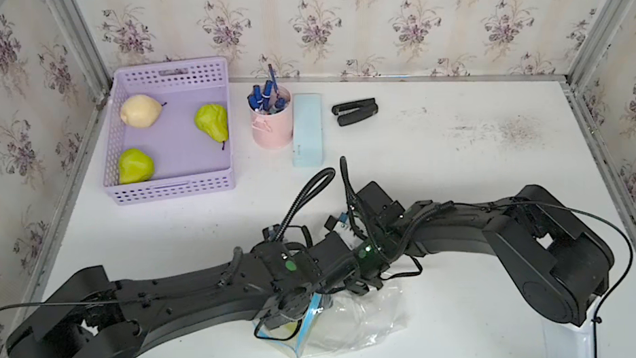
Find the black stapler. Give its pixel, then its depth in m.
(355, 110), 1.134 m
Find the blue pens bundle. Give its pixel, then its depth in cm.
(268, 99), 107.5 cm
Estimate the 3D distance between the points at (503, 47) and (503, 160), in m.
0.30
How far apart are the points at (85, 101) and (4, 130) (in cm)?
30.5
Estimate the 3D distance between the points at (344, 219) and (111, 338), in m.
0.53
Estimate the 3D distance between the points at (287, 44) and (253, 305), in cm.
75.5
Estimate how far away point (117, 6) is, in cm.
109.9
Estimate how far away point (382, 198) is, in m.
0.81
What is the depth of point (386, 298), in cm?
85.1
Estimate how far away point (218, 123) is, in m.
1.08
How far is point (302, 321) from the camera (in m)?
0.70
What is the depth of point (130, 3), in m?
1.10
